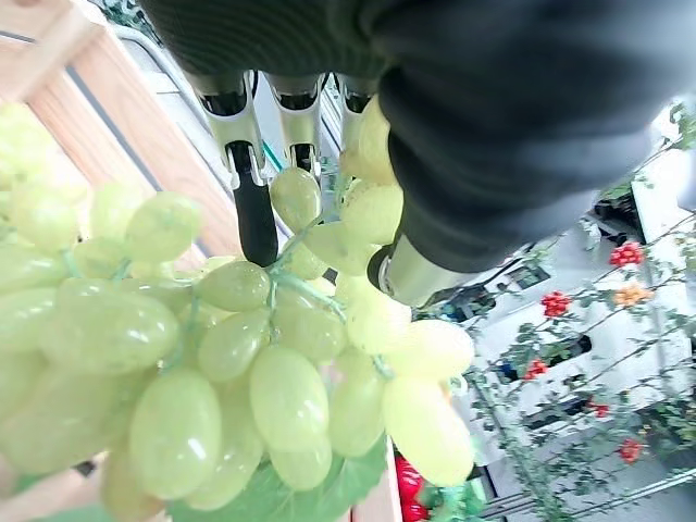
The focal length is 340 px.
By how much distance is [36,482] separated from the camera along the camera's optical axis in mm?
191

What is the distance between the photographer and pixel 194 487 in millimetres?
93

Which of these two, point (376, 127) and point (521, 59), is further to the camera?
point (376, 127)

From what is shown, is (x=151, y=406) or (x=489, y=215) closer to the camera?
(x=489, y=215)

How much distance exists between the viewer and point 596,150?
52 mm

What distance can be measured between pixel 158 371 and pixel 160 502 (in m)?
0.040

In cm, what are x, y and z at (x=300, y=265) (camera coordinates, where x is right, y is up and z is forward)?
(-2.1, 0.6, 13.0)

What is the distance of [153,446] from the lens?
0.305ft

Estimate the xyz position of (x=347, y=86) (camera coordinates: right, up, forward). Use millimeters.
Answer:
(-3, 65, 115)

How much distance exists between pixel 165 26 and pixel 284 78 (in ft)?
0.180

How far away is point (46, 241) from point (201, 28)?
0.097 m

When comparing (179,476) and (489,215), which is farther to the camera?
(179,476)

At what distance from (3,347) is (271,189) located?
0.097m

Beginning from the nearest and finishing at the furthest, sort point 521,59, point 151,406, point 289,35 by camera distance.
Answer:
point 521,59
point 289,35
point 151,406

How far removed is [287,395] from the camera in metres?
0.106

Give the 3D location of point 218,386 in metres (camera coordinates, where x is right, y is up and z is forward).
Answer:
(-0.044, -0.034, 0.109)

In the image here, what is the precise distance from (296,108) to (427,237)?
88mm

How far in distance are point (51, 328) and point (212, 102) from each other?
0.084m

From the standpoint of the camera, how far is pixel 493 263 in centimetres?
7.8

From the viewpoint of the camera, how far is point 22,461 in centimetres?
9.6

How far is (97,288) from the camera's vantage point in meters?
0.107

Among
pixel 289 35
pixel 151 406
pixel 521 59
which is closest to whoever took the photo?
pixel 521 59

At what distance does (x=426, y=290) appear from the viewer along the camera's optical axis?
96 mm
